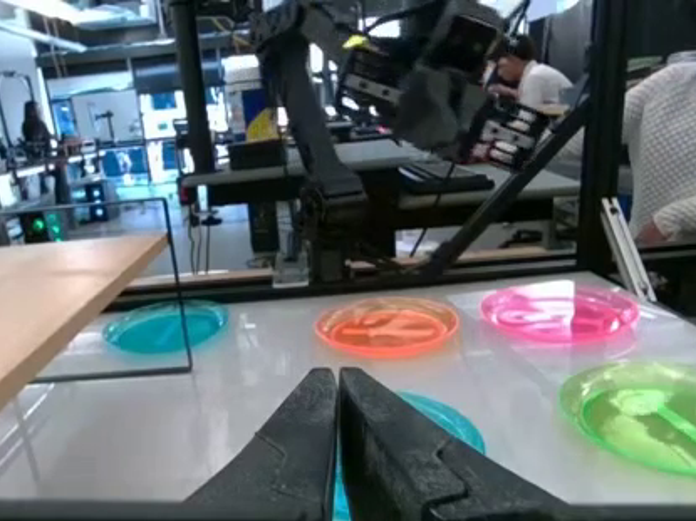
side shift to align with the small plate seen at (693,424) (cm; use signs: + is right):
+28.4
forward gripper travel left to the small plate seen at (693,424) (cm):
24.1
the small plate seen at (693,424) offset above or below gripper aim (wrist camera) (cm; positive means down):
+15.8
